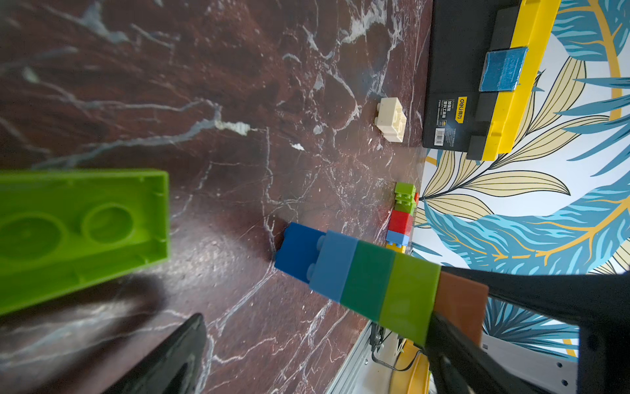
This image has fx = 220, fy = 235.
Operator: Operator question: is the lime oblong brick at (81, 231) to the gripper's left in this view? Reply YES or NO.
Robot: YES
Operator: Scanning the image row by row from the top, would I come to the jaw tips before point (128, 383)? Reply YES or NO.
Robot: YES
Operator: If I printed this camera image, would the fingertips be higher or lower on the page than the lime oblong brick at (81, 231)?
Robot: lower
